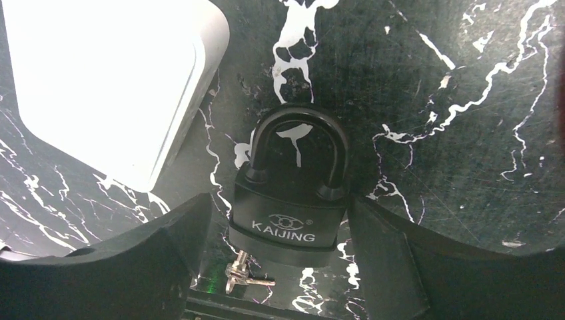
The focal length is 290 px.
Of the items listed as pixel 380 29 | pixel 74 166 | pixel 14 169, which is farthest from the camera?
pixel 14 169

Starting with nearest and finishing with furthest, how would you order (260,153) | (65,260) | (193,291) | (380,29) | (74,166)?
(65,260)
(380,29)
(260,153)
(74,166)
(193,291)

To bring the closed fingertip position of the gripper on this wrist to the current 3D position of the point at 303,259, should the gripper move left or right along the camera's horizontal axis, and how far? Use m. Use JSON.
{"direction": "right", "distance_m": 0.018}

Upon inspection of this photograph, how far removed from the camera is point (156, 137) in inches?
4.89

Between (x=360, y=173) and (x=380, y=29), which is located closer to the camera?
(x=380, y=29)

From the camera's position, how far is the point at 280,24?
0.102m

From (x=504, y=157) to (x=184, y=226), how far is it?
5.10 inches

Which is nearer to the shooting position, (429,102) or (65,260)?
(65,260)

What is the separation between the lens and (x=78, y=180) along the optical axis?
0.679 feet

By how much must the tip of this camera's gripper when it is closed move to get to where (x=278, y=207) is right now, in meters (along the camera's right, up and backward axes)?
(0.006, -0.002, 0.020)

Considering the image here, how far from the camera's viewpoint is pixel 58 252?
12.67 inches

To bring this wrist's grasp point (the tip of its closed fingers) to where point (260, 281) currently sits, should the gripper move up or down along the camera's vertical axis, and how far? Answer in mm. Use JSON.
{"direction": "down", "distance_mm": 80}

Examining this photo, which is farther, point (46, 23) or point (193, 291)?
point (193, 291)

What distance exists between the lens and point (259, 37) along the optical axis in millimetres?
107

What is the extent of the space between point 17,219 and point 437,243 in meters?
0.371

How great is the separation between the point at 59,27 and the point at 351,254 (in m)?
0.182

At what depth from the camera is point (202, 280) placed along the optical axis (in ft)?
0.895

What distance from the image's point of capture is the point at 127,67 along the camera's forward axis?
103mm

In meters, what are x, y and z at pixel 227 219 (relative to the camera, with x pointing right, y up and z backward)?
(-0.037, -0.037, -0.192)

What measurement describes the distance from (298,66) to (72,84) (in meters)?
0.090

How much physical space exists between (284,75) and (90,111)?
3.32 inches

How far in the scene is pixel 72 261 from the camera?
0.205 feet

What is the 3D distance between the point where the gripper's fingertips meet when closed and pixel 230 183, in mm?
29

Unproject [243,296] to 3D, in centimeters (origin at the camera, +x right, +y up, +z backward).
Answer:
(-3.8, -12.8, -27.5)

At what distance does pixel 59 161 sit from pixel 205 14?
0.169 m

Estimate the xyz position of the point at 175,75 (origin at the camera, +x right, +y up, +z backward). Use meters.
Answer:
(-0.038, 0.031, -0.101)

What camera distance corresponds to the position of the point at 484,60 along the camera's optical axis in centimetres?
9.4
